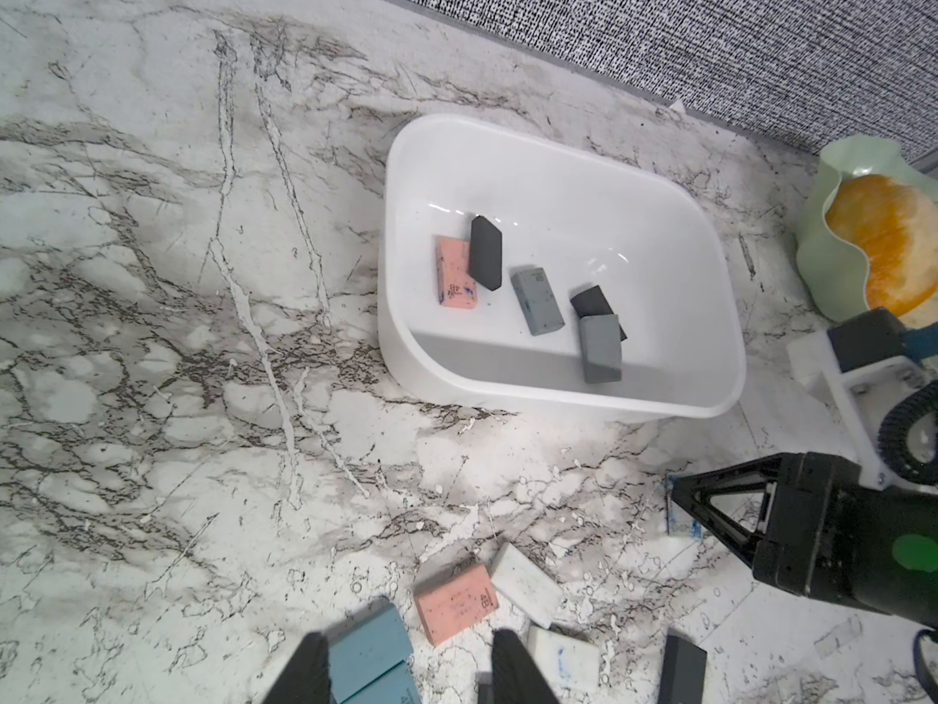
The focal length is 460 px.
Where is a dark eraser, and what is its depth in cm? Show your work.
Pixel: (485, 235)
Opposite edges: (485, 218), (485, 287)
Span in the image = 287 - 218 = 69 px
Actual span ≈ 4.6 cm
Distance = focal length * actual span / span in the image = 460 * 4.6 / 69 = 30.7 cm
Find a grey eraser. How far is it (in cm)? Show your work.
Pixel: (530, 283)
Opposite edges: (525, 269), (549, 332)
Span in the image = sqrt((549 - 525)^2 + (332 - 269)^2) = 67 px
Actual span ≈ 4.4 cm
Distance = focal length * actual span / span in the image = 460 * 4.4 / 67 = 30.2 cm
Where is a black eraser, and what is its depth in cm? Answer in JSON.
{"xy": [683, 655], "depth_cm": 28.1}
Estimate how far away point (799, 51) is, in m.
0.44
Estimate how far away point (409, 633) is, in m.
0.24
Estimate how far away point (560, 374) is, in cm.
31.5
